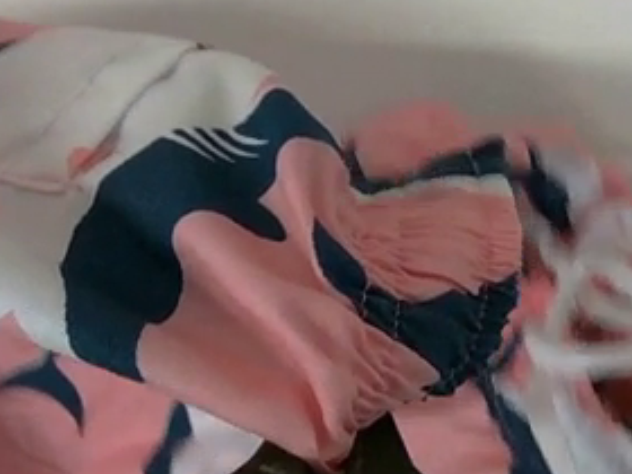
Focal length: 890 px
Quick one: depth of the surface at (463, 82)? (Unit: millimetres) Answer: 276 millimetres
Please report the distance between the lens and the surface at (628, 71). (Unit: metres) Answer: 0.252 metres
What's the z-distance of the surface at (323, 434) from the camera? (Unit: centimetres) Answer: 11.6 centimetres
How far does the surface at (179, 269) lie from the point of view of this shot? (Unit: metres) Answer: 0.148 metres
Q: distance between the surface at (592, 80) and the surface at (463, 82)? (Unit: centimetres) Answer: 4.0 centimetres
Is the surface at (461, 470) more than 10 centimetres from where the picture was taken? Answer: Yes
